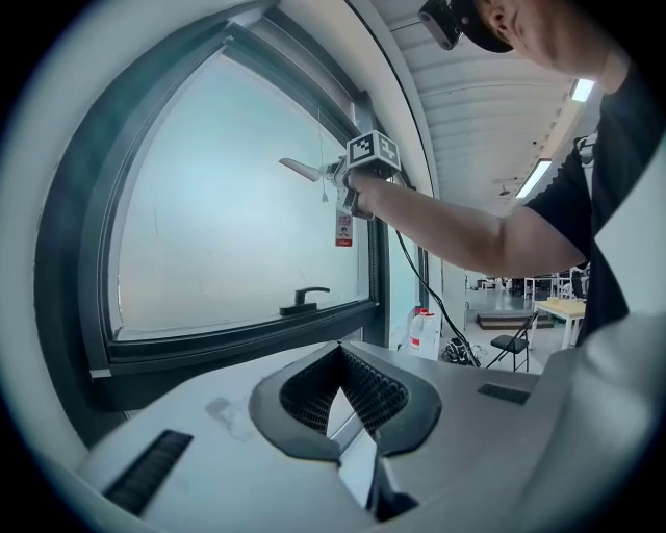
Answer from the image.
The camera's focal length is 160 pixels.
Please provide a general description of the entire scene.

The view is a wide, circular fisheye image with a dark gripper at the bottom and a frosted, dark-framed pane on the left. A person in a dark short-sleeved top reaches across from the right, with one hand at a device bearing a black-and-white marker. Behind the person is a bright indoor space with ceiling lights, a table and a folding chair.

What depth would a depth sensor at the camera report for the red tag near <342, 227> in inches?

14.5

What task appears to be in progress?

Handling or cleaning a window with hand-held grippers.

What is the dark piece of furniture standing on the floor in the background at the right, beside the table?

It is a black folding chair.

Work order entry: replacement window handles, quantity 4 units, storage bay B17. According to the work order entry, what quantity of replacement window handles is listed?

The listed quantity is 4 units.

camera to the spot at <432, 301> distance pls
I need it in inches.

112.3

